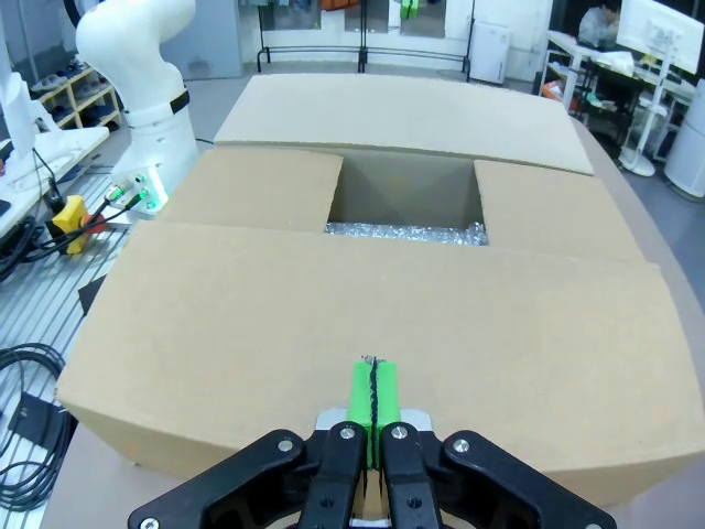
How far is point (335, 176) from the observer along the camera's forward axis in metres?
0.30

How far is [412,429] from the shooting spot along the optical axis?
105mm

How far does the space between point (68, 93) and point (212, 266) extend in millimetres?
3027

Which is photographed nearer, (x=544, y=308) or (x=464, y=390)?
(x=464, y=390)

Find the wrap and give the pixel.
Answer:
(403, 231)

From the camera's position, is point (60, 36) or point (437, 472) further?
point (60, 36)

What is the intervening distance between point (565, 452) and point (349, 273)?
5.31 inches

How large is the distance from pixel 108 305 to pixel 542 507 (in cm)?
21.7

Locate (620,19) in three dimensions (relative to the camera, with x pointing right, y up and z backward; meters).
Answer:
(1.770, 1.684, -1.813)

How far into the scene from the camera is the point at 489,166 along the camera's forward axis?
0.31m

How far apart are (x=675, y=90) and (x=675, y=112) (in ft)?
0.89

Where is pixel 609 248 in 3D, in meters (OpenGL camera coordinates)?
(0.178, 0.017, -0.237)

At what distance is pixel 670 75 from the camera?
2088mm

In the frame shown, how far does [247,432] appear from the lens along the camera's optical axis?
151mm

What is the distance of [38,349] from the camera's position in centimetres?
44.4

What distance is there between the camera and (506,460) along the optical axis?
0.292 feet

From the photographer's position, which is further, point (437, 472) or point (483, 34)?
point (483, 34)

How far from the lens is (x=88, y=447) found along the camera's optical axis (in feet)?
0.76
